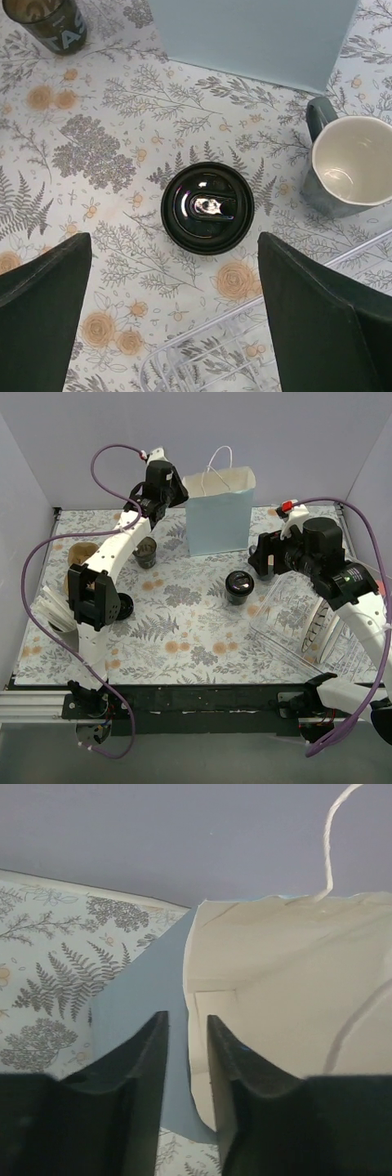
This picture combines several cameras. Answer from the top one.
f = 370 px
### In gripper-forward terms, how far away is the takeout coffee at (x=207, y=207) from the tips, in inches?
approximately 4.9 in

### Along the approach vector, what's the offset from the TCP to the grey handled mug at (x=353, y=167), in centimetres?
approximately 17.4 cm

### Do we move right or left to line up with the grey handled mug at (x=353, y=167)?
right

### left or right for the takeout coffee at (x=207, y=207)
right

